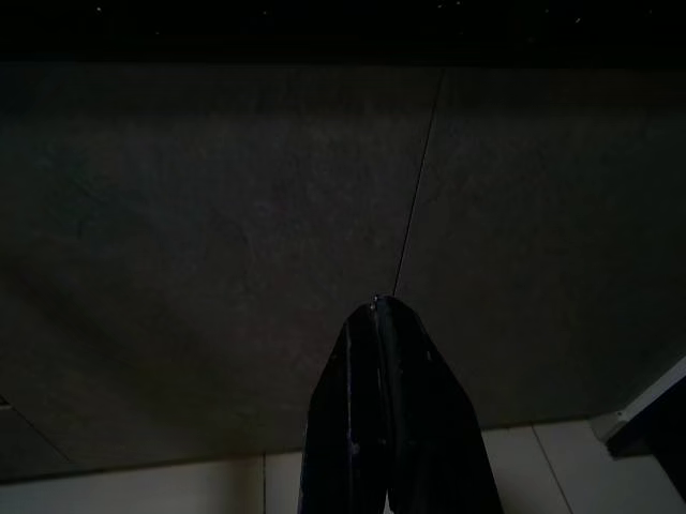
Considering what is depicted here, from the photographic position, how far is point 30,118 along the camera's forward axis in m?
0.293

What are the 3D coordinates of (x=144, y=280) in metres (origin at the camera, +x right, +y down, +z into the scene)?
(-0.185, 0.026, 0.414)

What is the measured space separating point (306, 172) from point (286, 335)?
0.731 ft

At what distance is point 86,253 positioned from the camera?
1.251 ft

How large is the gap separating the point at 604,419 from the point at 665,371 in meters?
0.182

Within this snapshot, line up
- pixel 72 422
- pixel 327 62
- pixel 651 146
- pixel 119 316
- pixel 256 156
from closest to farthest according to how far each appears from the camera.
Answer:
pixel 327 62
pixel 256 156
pixel 651 146
pixel 119 316
pixel 72 422

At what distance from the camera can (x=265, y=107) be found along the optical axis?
1.021ft

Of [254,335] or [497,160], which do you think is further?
[254,335]

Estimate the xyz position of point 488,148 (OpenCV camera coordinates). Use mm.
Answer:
(127, -88, 364)

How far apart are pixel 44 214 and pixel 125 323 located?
5.90 inches

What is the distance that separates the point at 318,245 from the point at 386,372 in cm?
33.8

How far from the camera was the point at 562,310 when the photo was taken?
1.818 ft

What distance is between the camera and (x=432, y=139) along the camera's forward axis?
0.350 m

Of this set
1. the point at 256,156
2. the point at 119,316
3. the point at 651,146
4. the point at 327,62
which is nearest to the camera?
the point at 327,62

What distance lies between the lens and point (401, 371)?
0.077 m

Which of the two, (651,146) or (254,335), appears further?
(254,335)

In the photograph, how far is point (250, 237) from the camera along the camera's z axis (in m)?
0.395

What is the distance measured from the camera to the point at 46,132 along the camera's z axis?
0.301 meters

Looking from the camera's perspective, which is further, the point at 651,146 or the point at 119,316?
the point at 119,316

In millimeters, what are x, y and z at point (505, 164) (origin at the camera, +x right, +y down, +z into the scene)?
(147, -77, 378)

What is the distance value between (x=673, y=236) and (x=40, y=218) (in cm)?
63.2

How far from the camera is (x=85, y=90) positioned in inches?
11.23

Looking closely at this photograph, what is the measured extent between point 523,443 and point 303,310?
2.080 feet
